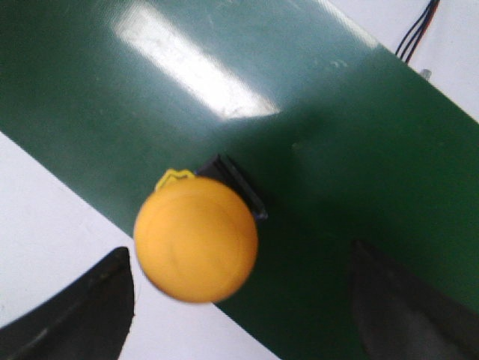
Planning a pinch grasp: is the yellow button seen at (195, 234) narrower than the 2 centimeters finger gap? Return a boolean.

False

